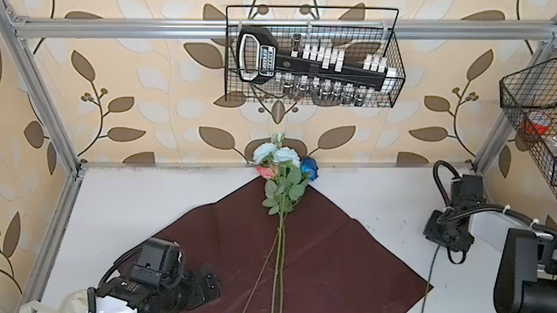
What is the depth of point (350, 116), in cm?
113.7
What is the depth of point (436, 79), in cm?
105.2
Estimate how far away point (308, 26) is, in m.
0.914
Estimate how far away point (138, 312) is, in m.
0.593
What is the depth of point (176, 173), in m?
1.229
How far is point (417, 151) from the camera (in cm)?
123.2
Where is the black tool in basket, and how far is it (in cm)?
(258, 59), 88.1 cm
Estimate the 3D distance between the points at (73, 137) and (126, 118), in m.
0.183
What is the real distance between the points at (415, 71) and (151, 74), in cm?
64.3
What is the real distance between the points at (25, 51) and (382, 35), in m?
0.808
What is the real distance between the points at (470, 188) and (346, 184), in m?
0.368
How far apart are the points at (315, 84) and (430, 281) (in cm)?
52.4
